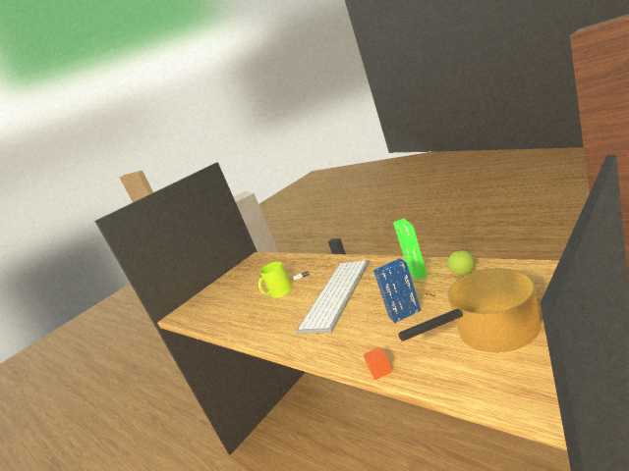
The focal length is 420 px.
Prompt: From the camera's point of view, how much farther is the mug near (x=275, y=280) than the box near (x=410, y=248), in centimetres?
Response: Roughly 25 cm.

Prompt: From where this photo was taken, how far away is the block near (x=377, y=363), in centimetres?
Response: Roughly 104 cm.

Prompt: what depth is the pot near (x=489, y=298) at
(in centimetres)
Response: Roughly 115 cm.

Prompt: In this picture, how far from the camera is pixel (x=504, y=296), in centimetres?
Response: Roughly 113 cm.

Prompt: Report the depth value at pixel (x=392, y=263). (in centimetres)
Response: Roughly 121 cm.

